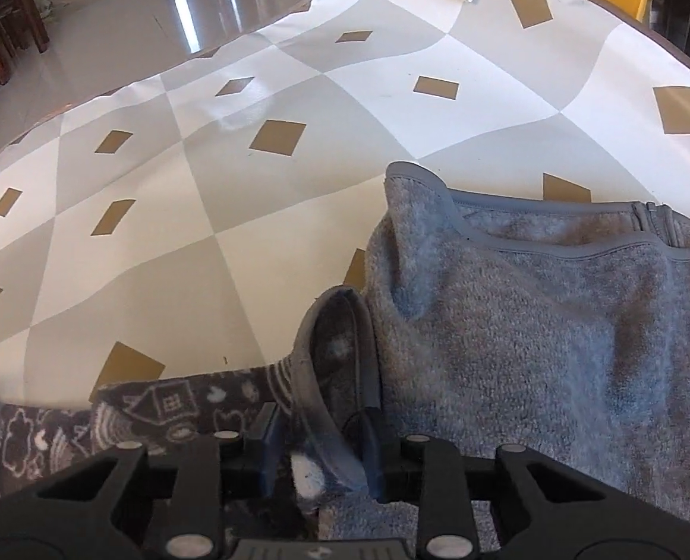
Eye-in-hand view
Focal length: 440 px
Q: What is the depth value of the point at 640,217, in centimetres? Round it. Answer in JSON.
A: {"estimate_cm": 25}
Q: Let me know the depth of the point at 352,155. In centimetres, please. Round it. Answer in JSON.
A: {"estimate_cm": 37}
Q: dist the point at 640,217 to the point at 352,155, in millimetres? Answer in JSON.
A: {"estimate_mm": 232}
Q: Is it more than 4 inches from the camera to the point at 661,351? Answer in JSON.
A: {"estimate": true}
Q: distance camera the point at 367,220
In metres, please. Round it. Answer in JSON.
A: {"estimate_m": 0.32}
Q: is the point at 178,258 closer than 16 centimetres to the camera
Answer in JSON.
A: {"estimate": false}
